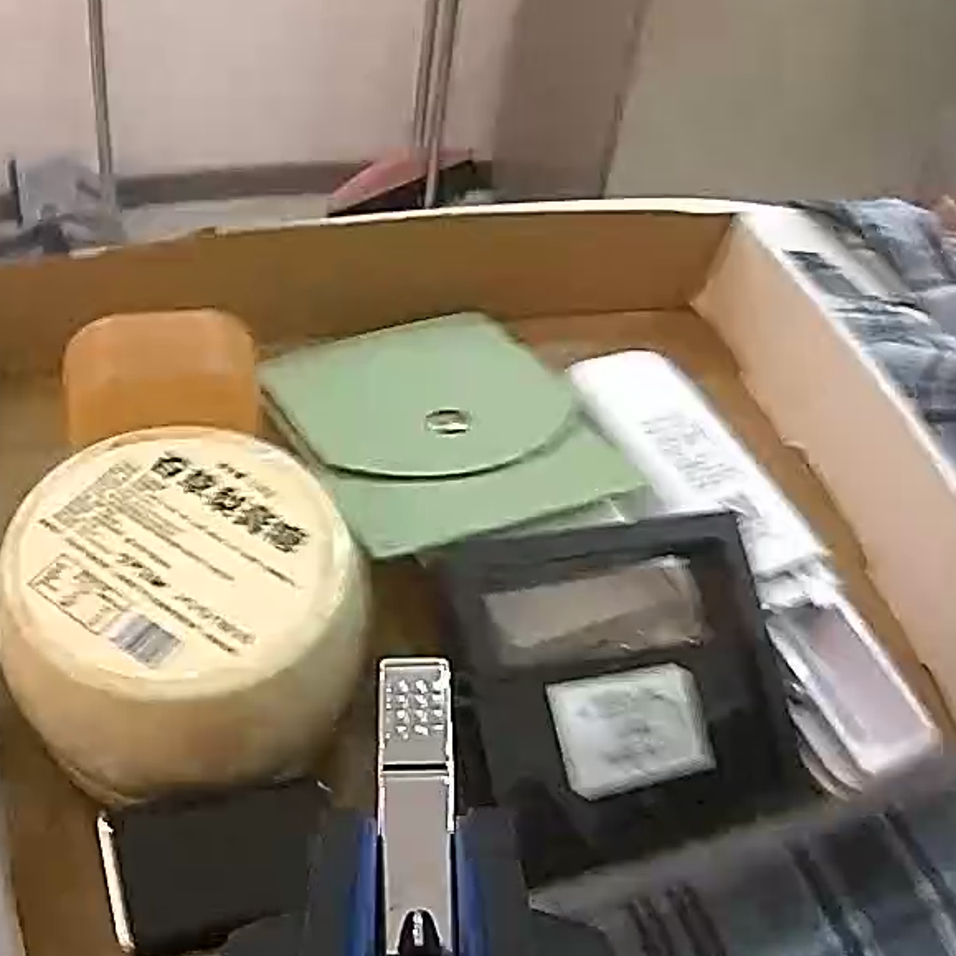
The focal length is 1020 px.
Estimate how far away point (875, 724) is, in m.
0.222
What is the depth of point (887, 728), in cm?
22.1
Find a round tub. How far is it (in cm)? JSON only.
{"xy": [182, 600], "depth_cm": 17.6}
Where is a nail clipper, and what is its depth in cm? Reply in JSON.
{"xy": [413, 781], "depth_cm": 12.7}
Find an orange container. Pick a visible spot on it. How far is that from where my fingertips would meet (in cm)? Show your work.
Where the fingertips would meet: at (409, 839), depth ~ 13.1 cm
Orange container: at (157, 369), depth ~ 19.9 cm
Ahead = object depth - fingertip depth = 19.9 - 13.1 = 6.8 cm
Right of the fingertips ~ -5.1 cm
Down from the fingertips ~ -7.7 cm
Distance = sqrt(ahead**2 + right**2 + down**2) = sqrt(6.8**2 + (-5.1)**2 + (-7.7)**2) = 11.5 cm
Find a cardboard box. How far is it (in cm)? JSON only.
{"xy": [892, 435], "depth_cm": 25.1}
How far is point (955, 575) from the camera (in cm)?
23.5
